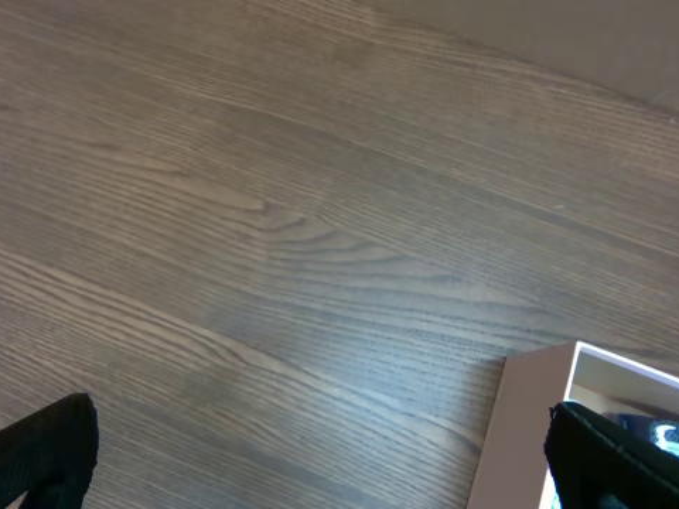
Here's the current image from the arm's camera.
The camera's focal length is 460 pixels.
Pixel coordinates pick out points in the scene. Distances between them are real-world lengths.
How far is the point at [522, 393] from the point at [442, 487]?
9.9 cm

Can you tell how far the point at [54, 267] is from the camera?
37.7 cm

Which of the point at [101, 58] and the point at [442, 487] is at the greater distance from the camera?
the point at [101, 58]

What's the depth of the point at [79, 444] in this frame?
8.7 cm

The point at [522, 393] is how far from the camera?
32.5 cm

